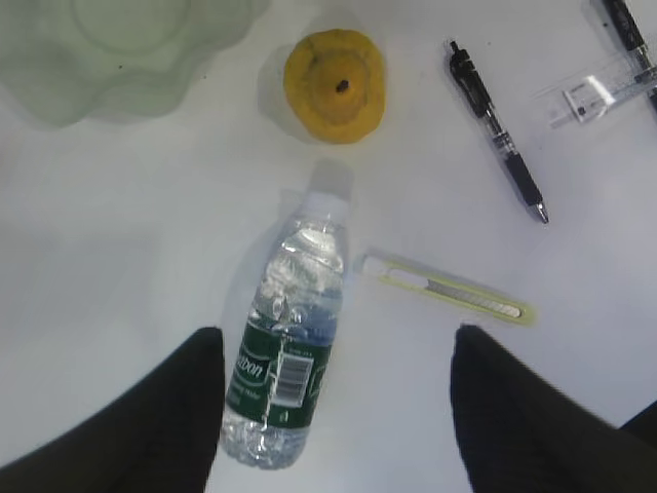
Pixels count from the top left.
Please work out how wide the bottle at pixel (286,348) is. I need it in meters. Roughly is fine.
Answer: 0.06 m
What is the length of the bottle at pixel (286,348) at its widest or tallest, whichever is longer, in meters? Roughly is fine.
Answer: Somewhere around 0.21 m.
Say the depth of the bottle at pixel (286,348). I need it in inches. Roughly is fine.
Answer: About 13 in.
